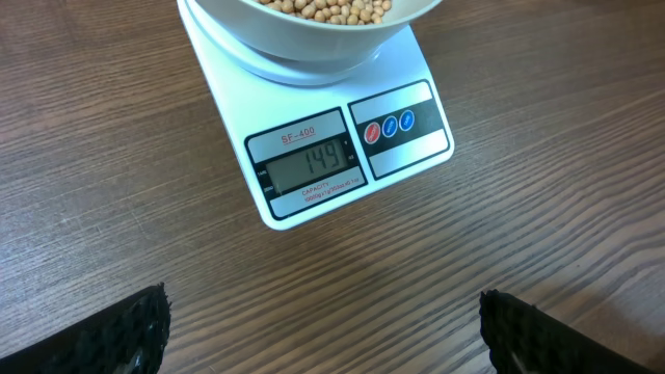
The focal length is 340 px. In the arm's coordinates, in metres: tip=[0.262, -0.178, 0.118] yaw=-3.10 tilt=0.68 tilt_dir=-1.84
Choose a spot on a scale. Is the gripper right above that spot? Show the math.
Scale: at (338, 128)
Spot straight below the gripper: (284, 274)
Gap right in the image ≈ 0.030 m
Gap up in the image ≈ 0.095 m
Image right, in the arm's axes = (cos(yaw), sin(yaw)) = (cos(-3.10), sin(-3.10)) = (-0.999, -0.042)
Image up, in the arm's axes = (-sin(yaw), cos(yaw)) = (0.042, -0.999)
Move = gap right × image right + gap up × image up = 0.030 × (-0.999, -0.042) + 0.095 × (0.042, -0.999) = (-0.026, -0.096) m
Goal = tip + move = (0.262, -0.178) + (-0.026, -0.096) = (0.236, -0.274) m
Length of the move = √((-0.026)² + (-0.096)²) = 0.099 m
Lined up (within 0.02 m)? 0.099 ≥ 0.02, so no
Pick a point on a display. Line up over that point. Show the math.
Display: at (319, 160)
Spot straight below the gripper: (284, 274)
Gap right in the image ≈ 0.018 m
Gap up in the image ≈ 0.072 m
Image right, in the arm's axes = (cos(yaw), sin(yaw)) = (cos(-3.10), sin(-3.10)) = (-0.999, -0.042)
Image up, in the arm's axes = (-sin(yaw), cos(yaw)) = (0.042, -0.999)
Move = gap right × image right + gap up × image up = 0.018 × (-0.999, -0.042) + 0.072 × (0.042, -0.999) = (-0.015, -0.073) m
Goal = tip + move = (0.262, -0.178) + (-0.015, -0.073) = (0.247, -0.251) m
Length of the move = √((-0.015)² + (-0.073)²) = 0.075 m
Lined up before moving (within 0.02 m)? 0.075 ≥ 0.02, so no
